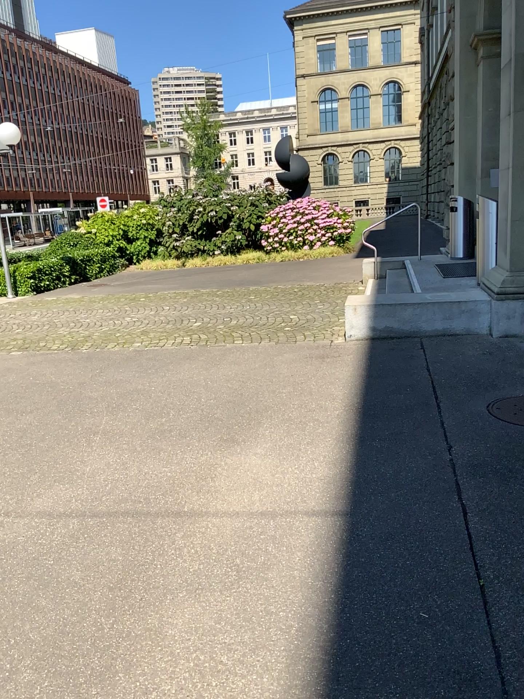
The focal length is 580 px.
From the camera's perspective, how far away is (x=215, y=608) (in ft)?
7.52

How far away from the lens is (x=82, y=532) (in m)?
2.92

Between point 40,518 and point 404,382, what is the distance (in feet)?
9.71

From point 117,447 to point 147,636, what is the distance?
1884 millimetres

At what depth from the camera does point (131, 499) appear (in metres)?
3.21

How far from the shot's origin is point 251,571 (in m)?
2.52

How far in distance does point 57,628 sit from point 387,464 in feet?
6.41

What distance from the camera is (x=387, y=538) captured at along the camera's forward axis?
266 cm

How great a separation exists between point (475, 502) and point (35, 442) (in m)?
2.91

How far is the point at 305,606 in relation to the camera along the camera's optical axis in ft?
7.43

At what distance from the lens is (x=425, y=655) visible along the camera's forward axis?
197 centimetres

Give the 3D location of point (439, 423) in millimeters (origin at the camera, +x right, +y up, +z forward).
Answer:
(1205, -549, 3918)

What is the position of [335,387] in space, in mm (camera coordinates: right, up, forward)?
(620, -380, 4809)

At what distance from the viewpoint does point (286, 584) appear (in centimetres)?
240

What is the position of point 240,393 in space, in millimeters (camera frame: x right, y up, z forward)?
(-175, -435, 4918)

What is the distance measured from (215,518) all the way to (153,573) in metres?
0.51

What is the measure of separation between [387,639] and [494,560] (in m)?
0.67

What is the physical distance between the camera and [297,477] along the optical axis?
3.34 m
